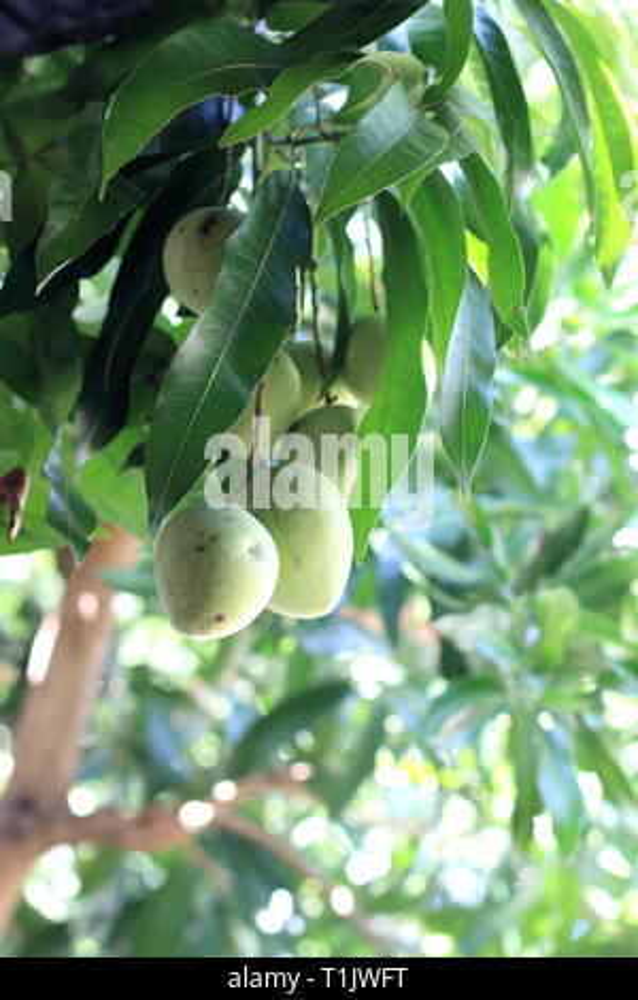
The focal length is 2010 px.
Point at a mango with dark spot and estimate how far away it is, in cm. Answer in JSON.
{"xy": [213, 569], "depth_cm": 121.0}
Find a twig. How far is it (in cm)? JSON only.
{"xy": [315, 320], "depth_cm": 135.6}
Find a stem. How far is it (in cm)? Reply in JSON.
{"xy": [371, 260], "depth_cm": 135.3}
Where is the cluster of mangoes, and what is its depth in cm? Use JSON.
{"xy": [275, 532], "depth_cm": 128.3}
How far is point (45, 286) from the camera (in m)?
1.350
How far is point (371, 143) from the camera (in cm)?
116.8
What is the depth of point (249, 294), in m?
1.262
